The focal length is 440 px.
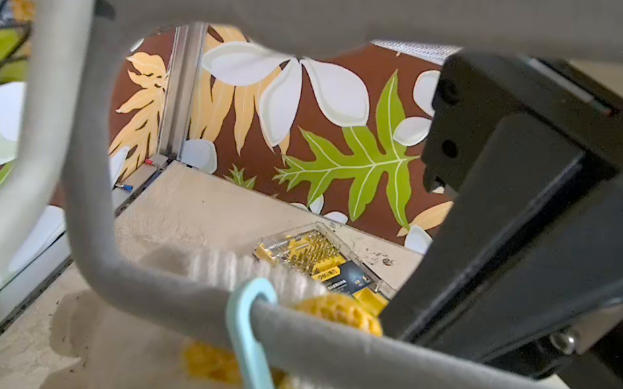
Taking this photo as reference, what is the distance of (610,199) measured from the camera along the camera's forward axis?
8.9 centimetres

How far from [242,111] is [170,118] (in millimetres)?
109

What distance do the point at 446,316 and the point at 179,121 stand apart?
25.93 inches

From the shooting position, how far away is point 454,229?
96mm

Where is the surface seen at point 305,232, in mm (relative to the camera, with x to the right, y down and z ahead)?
(-6, 44, 559)

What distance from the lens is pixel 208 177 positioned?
25.93 inches

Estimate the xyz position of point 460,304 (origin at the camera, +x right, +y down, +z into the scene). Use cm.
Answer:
(3.1, 2.1, 9.0)

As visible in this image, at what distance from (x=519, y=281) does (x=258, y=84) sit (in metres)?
0.621

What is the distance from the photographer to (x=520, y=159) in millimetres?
99

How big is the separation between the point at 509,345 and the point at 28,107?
9.8 centimetres

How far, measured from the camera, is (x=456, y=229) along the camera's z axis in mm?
96

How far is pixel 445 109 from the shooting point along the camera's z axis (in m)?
0.129

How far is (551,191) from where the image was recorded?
3.71 inches

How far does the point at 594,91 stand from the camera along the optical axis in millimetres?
109

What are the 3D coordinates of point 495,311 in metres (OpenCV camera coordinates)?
(0.037, 0.022, 0.087)

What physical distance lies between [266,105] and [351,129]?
0.134 metres

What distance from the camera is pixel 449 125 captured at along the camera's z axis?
131 millimetres

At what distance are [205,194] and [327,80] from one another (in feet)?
0.766
